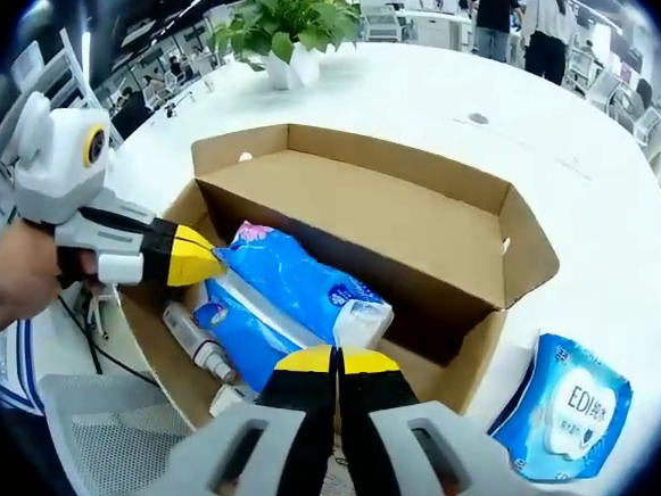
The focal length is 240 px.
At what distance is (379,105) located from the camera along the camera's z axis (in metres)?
0.39

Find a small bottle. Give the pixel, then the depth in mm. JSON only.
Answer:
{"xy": [200, 341], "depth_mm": 190}

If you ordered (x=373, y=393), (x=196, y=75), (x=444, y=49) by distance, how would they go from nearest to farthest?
1. (x=373, y=393)
2. (x=444, y=49)
3. (x=196, y=75)

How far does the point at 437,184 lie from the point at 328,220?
147mm

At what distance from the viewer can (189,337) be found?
192 millimetres

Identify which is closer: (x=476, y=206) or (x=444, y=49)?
(x=476, y=206)

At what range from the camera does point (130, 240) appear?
0.11 m

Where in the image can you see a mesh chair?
(85, 427)

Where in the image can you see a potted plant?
(283,27)

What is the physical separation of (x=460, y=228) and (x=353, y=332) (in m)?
0.12

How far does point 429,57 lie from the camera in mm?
536

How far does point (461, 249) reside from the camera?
0.476 ft

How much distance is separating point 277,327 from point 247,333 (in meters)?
0.02

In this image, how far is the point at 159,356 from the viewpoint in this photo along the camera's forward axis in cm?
14.4

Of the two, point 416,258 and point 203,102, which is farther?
point 203,102

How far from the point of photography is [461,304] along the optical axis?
11.9 cm

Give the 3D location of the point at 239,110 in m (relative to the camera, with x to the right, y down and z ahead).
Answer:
(-0.245, -0.361, 0.528)

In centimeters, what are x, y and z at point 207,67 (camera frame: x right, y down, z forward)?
(-295.5, -422.2, 389.8)

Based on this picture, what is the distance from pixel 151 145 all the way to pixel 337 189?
2.780 ft

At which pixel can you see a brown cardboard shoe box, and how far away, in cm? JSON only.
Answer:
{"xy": [427, 216], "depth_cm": 18.3}

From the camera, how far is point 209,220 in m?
0.26
